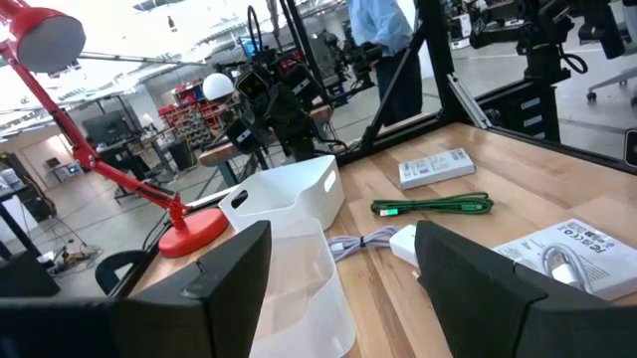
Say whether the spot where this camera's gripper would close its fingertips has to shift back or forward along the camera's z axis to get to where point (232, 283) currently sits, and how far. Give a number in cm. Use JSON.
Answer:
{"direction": "back", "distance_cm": 3.9}

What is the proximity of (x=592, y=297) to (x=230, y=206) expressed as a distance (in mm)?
559

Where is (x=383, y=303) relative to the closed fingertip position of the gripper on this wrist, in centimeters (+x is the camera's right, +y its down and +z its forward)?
(5.4, 10.6, 22.0)

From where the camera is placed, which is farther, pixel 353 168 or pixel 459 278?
pixel 353 168

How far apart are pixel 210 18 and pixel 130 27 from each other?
96.1cm

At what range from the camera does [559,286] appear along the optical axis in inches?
2.48

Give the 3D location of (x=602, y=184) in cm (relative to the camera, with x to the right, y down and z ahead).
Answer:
(32.6, 0.3, 36.9)

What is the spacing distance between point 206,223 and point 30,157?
493.1cm

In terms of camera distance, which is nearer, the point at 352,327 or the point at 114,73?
the point at 352,327

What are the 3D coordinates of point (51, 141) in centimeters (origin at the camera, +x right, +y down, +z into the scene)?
(-368.8, -54.8, 435.9)

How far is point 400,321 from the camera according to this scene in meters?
0.30

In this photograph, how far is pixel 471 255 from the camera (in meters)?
0.08

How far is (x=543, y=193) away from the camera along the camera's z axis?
15.49 inches

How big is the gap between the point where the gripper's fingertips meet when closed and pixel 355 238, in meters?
0.33

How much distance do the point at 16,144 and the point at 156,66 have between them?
6.357 ft

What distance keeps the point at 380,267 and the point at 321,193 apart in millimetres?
163

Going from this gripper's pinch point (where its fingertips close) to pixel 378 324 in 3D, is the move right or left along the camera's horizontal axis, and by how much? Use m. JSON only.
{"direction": "right", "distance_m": 0.045}

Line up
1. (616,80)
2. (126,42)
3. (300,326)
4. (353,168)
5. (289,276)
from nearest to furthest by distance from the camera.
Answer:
(300,326)
(289,276)
(353,168)
(616,80)
(126,42)

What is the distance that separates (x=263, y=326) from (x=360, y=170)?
407 mm

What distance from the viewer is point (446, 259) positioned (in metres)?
0.09

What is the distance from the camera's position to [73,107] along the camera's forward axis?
4.00 m

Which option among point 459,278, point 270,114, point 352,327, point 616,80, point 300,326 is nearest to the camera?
point 459,278

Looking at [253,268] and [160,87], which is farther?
[160,87]

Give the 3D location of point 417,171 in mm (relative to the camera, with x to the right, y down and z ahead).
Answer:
(163, -17, 544)

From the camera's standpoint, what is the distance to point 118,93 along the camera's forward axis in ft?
13.43

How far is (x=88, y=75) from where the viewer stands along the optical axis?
12.923ft

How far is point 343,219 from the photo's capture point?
52.3 cm
